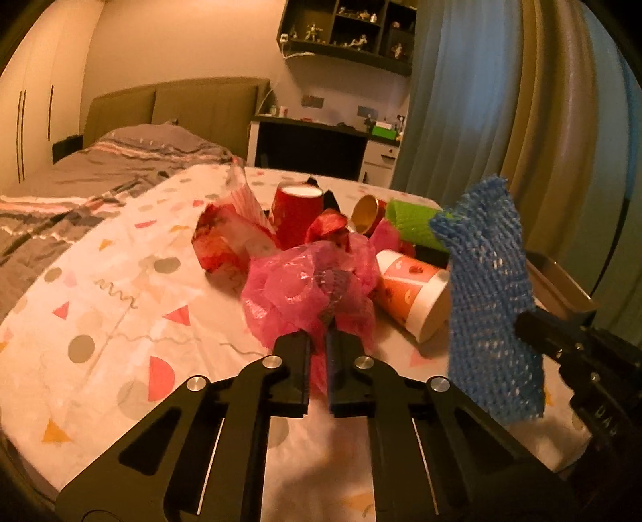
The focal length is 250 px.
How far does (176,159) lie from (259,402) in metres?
1.49

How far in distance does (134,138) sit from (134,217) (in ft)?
4.82

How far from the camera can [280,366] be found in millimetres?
76

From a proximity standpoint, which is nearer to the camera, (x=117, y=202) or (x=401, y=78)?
(x=117, y=202)

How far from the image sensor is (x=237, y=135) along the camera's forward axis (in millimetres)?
1481

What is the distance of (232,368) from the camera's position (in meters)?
0.16

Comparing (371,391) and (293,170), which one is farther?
(293,170)

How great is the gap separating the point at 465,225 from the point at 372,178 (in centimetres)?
142.4

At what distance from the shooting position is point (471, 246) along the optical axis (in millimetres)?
153

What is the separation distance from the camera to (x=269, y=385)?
2.84 inches

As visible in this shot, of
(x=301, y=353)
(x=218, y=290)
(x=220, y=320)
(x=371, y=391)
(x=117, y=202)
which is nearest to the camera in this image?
(x=371, y=391)

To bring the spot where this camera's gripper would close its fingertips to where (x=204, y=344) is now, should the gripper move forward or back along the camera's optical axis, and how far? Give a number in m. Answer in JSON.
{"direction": "forward", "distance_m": 0.037}

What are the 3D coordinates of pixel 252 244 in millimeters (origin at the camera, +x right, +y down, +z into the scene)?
(-60, -11, 219)

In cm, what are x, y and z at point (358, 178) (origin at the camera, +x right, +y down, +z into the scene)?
(25.5, -49.0, 149.1)

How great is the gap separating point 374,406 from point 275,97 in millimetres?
2070

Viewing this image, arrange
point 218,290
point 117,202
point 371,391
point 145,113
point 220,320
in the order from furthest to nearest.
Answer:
point 145,113 → point 117,202 → point 218,290 → point 220,320 → point 371,391

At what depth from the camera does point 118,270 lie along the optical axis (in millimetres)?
208

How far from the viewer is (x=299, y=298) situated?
0.364ft

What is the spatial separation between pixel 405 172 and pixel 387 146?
230 mm

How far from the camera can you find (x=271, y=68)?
1484mm

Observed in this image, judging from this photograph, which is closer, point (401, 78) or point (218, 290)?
point (218, 290)

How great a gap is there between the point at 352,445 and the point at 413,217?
9.25 inches

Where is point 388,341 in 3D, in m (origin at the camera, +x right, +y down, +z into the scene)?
(0.063, 0.077, 0.206)

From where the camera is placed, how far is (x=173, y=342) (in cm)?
16.0

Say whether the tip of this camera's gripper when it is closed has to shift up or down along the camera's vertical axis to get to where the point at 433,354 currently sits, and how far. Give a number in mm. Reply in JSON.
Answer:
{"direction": "down", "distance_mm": 57}

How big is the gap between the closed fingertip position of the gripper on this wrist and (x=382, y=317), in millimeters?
123

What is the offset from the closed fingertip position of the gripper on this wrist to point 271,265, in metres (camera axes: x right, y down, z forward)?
(-0.026, -0.030, 0.005)
